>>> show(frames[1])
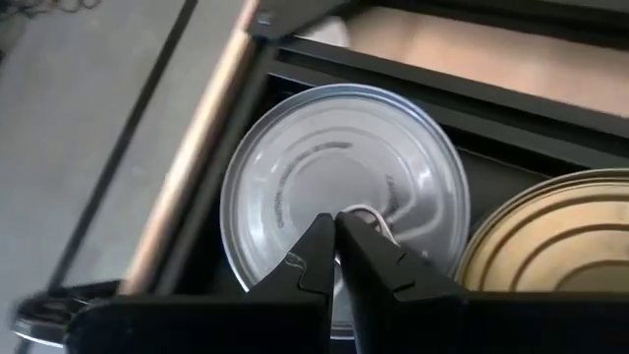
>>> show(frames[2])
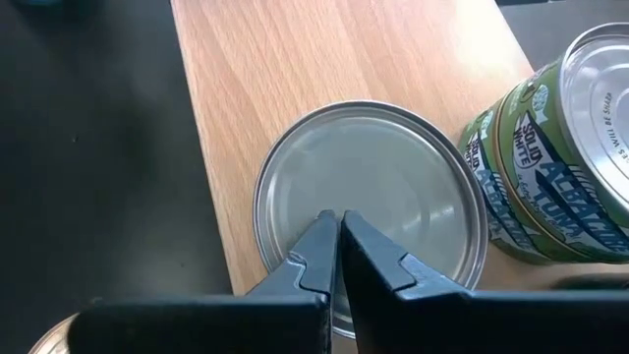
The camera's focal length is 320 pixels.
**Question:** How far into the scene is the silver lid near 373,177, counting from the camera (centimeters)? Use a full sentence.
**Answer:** The silver lid near 373,177 lies at roughly 11.0 centimetres from the camera.

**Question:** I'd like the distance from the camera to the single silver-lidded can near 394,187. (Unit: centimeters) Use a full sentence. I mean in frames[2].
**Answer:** From the lens, the single silver-lidded can near 394,187 is about 11.0 centimetres away.

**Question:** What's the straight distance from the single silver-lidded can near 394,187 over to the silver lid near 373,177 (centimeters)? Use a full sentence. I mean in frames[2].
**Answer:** A string stretched from the single silver-lidded can near 394,187 to the silver lid near 373,177 would measure 0.8 centimetres.

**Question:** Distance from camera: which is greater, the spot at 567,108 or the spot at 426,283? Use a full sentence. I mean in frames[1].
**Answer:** Comparing the spot at 426,283 and the spot at 567,108, the more distant object is the spot at 567,108.

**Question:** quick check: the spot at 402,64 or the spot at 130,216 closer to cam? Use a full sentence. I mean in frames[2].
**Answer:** Between the spot at 402,64 and the spot at 130,216, the one that comes first in depth is the spot at 402,64.

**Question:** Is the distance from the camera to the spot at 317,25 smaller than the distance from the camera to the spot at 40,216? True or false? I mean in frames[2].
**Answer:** true

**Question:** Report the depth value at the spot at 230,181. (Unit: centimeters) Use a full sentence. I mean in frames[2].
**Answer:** The spot at 230,181 is at a depth of 13.2 centimetres.

